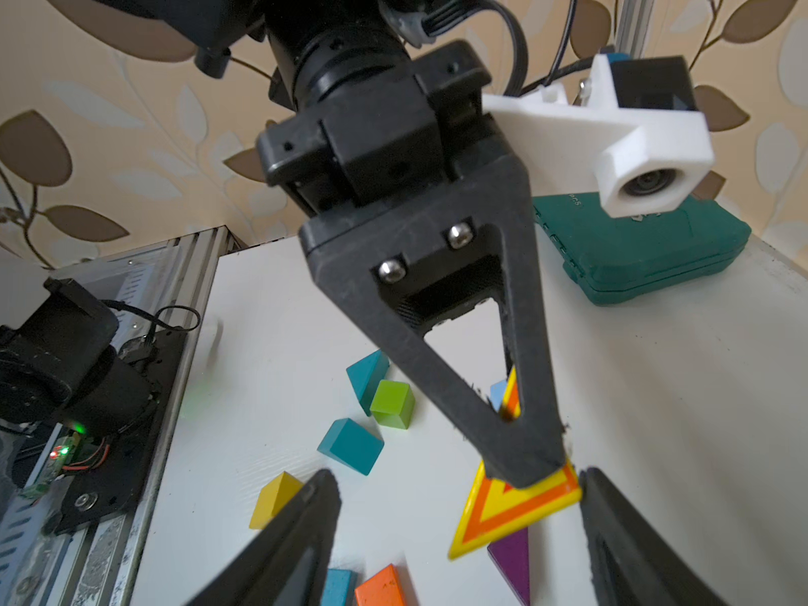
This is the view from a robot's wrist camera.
the green cube side relative to gripper (left/right): left
the teal block at (350,445) horizontal side vs hand: left
fingertip plane to the teal block at (350,445) (cm): 14.9
forward gap from fingertips along the gripper's axis to the green cube (cm): 17.5
